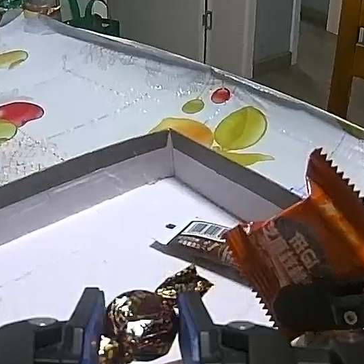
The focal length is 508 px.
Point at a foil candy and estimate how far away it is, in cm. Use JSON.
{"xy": [140, 326], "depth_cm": 13.7}
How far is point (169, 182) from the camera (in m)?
0.355
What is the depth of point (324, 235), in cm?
17.7
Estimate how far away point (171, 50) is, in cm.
275.5
